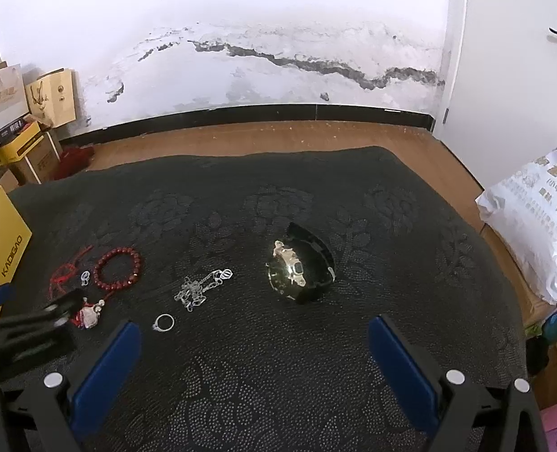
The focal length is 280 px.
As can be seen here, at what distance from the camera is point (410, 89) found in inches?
56.26

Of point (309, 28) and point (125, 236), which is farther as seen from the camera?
point (309, 28)

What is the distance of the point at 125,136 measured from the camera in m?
1.480

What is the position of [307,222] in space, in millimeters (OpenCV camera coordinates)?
(35, -5, 342)

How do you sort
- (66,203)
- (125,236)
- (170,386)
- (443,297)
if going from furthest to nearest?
(66,203), (125,236), (443,297), (170,386)

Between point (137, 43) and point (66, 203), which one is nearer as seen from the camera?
point (66, 203)

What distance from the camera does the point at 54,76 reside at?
98.2cm

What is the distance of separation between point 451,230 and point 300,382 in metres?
0.293

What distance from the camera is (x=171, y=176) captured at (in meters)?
0.410

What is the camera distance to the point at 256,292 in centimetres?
27.0

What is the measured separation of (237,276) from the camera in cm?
28.3

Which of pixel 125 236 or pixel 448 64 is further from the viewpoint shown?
pixel 448 64

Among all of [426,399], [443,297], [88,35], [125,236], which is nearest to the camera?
[426,399]

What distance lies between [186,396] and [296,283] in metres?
0.139

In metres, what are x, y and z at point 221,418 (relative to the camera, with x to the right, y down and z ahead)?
(-0.044, 0.156, 0.181)

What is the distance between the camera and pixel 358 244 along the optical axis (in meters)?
0.316

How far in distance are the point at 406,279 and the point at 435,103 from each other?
68.25 inches

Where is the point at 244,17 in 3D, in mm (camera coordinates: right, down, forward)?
(-145, -1081, 1112)

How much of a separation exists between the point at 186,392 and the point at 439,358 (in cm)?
23.9

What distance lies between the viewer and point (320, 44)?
4.106 feet

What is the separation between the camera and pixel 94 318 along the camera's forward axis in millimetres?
232

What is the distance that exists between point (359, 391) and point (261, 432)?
3.54 inches

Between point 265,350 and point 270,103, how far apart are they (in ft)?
4.912
